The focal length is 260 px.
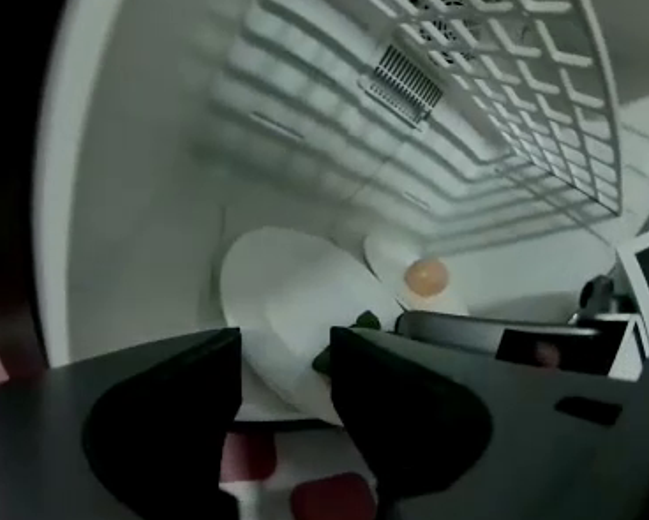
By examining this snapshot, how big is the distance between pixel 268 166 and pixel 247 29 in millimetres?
127

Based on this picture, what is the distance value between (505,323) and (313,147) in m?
0.213

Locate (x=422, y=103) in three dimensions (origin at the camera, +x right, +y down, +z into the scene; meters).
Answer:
(0.109, -0.161, 0.246)

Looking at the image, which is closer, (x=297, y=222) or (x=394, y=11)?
(x=394, y=11)

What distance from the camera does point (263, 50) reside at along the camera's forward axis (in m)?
0.168

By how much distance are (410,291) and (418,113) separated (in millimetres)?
189

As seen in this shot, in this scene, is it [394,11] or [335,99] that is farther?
[335,99]

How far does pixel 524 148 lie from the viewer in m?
0.249

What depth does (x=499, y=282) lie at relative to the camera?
295 millimetres

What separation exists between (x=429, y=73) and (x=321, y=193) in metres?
0.172

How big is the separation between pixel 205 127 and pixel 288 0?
130 mm

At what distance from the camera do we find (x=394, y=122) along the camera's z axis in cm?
25.2

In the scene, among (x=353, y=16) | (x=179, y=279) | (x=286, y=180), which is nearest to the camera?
(x=179, y=279)

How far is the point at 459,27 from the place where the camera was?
117 millimetres

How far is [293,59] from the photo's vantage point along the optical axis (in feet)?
0.592

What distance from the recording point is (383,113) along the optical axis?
0.242m

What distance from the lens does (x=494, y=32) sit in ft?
0.326

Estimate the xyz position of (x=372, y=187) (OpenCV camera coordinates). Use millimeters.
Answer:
(58, -83, 301)

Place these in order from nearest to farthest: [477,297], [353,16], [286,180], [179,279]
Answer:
[179,279]
[353,16]
[286,180]
[477,297]

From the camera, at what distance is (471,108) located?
26.2 cm

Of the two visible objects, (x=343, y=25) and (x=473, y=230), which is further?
(x=473, y=230)

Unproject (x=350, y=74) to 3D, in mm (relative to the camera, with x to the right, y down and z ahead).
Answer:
(28, -166, 205)

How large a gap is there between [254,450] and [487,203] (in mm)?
356
